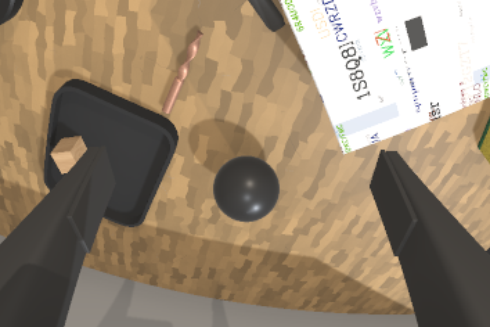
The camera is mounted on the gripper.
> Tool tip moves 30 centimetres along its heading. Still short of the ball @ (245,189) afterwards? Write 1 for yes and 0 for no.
0
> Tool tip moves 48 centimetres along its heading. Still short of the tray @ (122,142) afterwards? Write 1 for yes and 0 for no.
0
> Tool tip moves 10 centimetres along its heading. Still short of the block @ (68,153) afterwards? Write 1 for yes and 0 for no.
1
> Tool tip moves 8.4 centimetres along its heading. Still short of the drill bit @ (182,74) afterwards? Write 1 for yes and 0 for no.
1
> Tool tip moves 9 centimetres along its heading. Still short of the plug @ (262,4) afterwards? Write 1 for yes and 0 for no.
1
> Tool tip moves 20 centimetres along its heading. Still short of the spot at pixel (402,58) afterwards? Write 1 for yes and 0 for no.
0
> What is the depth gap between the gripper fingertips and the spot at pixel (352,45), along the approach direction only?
9.6 centimetres.
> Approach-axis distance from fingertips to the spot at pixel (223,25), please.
19.6 centimetres.
